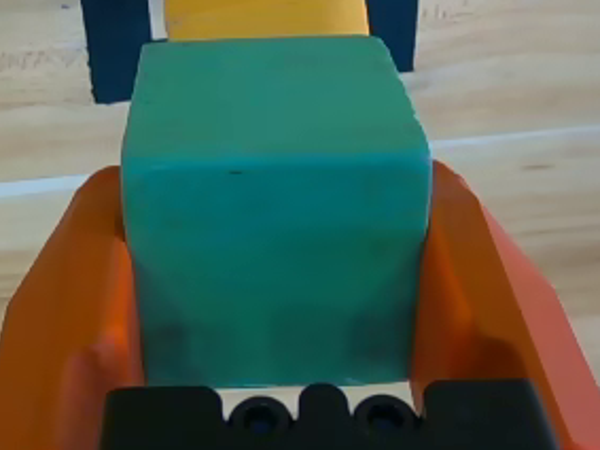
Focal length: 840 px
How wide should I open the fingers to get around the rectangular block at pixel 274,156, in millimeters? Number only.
40
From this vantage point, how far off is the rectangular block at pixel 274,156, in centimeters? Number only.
10.6
